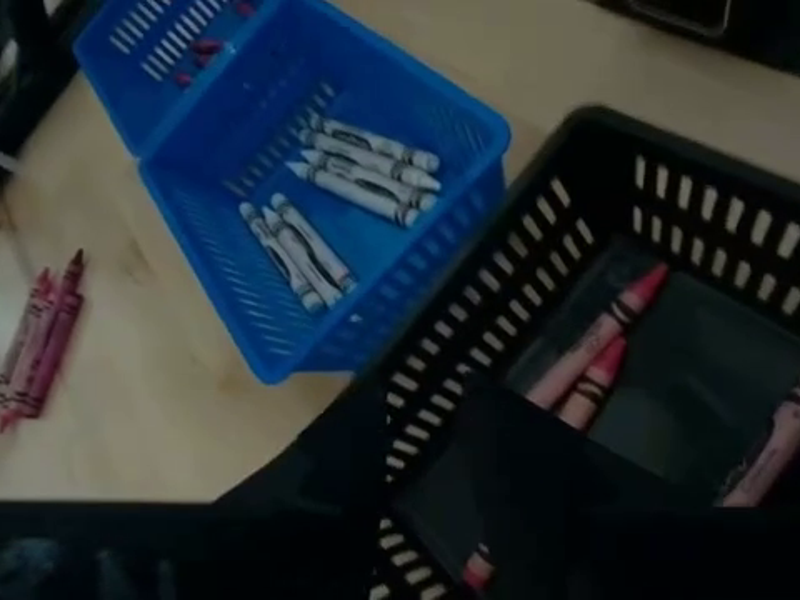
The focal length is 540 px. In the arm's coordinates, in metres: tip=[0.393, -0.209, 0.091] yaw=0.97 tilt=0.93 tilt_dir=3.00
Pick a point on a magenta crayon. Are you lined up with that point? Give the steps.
Magenta crayon: at (582, 405)
Where the gripper would land if it went straight down: (547, 462)
Gap right in the picture ~ 0.015 m
Gap up in the picture ~ 0.015 m
Picture right, in the arm's axes = (cos(yaw), sin(yaw)) = (cos(0.97), sin(0.97)) = (0.565, 0.825)
Picture up, in the arm's axes = (-sin(yaw), cos(yaw)) = (-0.825, 0.565)
Move = gap right * picture right + gap up * picture up = 0.015 * (0.565, 0.825) + 0.015 * (-0.825, 0.565) = (-0.004, 0.021) m
New position = tip + move = (0.393, -0.209) + (-0.004, 0.021) = (0.389, -0.188) m
Length of the move = sqrt((-0.004)**2 + 0.021**2) = 0.021 m
Lined up (within 0.02 m)? 0.021 >= 0.02, so no
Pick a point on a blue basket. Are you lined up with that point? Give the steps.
Blue basket: at (315, 64)
Where the gripper would land if it went straight down: (547, 462)
Gap right in the picture ~ -0.077 m
Gap up in the picture ~ 0.191 m
Picture right, in the arm's axes = (cos(yaw), sin(yaw)) = (cos(0.97), sin(0.97)) = (0.565, 0.825)
Picture up, in the arm's axes = (-sin(yaw), cos(yaw)) = (-0.825, 0.565)
Move = gap right * picture right + gap up * picture up = -0.077 * (0.565, 0.825) + 0.191 * (-0.825, 0.565) = (-0.201, 0.044) m
New position = tip + move = (0.393, -0.209) + (-0.201, 0.044) = (0.192, -0.165) m
Length of the move = sqrt((-0.201)**2 + 0.044**2) = 0.206 m
Lined up (within 0.02 m)? 0.206 >= 0.02, so no
